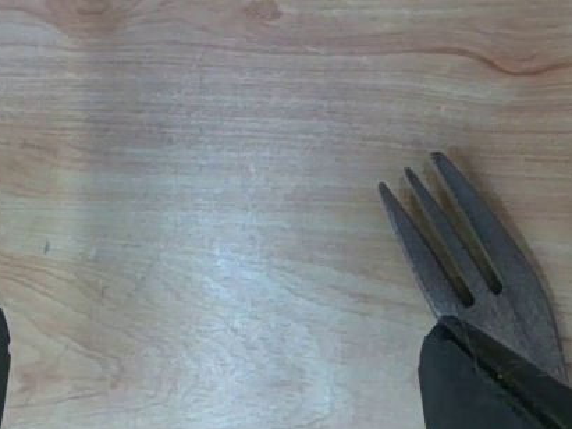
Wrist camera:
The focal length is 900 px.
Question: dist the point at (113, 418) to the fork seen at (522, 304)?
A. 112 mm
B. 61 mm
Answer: A.

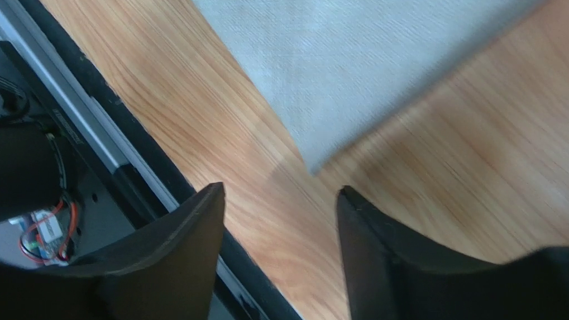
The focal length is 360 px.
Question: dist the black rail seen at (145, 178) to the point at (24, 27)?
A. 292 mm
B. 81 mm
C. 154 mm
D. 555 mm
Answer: C.

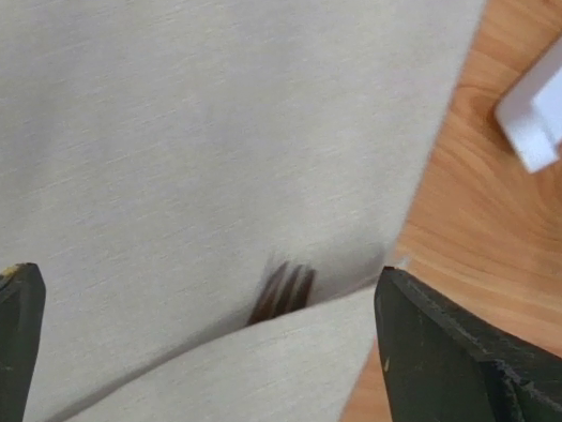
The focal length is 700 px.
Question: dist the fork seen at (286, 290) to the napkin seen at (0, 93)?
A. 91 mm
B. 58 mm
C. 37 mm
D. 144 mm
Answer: D.

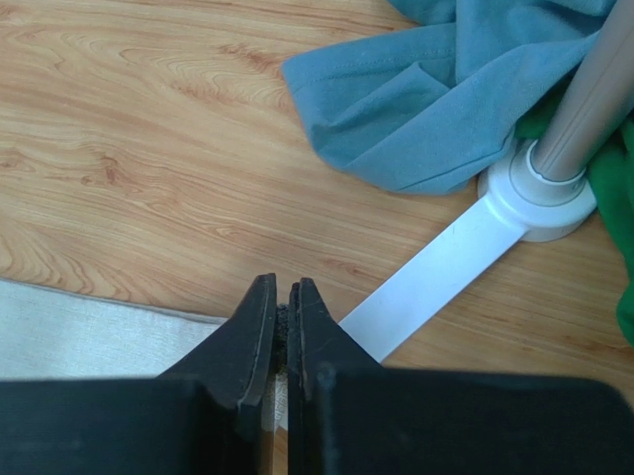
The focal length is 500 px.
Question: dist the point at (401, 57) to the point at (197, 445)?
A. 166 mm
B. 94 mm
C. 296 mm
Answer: C.

